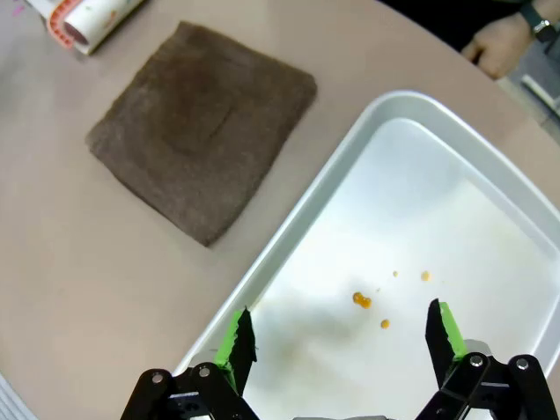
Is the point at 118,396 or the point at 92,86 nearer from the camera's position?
the point at 118,396

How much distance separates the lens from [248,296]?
22.7cm

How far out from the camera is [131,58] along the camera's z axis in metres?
0.281

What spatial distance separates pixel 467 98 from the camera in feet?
0.893

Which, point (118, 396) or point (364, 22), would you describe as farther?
point (364, 22)

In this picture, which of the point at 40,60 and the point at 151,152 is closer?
the point at 151,152

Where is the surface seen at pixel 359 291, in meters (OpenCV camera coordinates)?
(0.062, 0.063, 0.238)

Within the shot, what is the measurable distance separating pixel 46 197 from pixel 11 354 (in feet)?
0.570

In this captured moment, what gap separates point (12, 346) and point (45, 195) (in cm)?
16.5

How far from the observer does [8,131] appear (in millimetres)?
271

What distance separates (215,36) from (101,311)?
0.270m

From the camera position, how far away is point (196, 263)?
24.2 cm

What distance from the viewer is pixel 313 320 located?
0.766 ft

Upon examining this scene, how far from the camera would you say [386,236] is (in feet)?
0.806

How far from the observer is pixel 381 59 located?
0.279 meters

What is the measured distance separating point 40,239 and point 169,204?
144 mm

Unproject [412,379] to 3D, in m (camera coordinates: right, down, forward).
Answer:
(0.110, 0.139, 0.223)

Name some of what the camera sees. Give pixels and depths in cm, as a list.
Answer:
- metal tray [289,255]: 24.2 cm
